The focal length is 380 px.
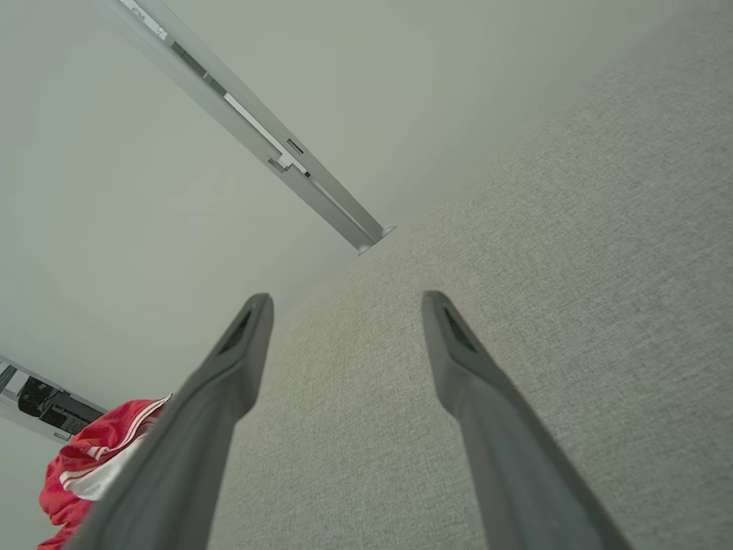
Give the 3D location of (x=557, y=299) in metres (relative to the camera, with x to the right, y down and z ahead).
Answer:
(0.116, 0.015, 0.240)

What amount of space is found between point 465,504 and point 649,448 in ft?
0.29

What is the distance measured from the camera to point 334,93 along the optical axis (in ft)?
2.15

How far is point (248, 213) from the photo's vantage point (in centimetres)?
77.9

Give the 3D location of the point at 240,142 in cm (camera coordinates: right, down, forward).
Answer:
(-23.7, -25.1, 69.6)

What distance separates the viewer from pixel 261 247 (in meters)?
0.83

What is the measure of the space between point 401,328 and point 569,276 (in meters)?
0.13

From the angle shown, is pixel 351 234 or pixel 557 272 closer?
pixel 557 272

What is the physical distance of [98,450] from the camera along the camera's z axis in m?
0.47

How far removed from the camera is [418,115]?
2.241 ft

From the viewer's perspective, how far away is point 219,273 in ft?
2.82

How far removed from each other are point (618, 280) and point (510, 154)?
220mm

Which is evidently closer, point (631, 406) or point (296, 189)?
point (631, 406)

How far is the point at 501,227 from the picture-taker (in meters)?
0.32

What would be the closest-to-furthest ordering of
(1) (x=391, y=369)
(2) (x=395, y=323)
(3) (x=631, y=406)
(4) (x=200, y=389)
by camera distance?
(4) (x=200, y=389)
(3) (x=631, y=406)
(1) (x=391, y=369)
(2) (x=395, y=323)

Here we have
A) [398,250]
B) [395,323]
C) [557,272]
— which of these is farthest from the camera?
[398,250]

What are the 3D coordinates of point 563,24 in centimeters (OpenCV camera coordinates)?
(31.2, -39.8, 61.3)

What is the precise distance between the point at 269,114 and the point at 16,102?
47.9 centimetres

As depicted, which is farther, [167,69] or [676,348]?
[167,69]

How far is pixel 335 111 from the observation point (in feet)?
2.20

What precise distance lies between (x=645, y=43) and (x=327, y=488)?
479 millimetres

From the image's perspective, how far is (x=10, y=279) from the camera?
0.84 m

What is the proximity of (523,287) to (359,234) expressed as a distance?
0.58m
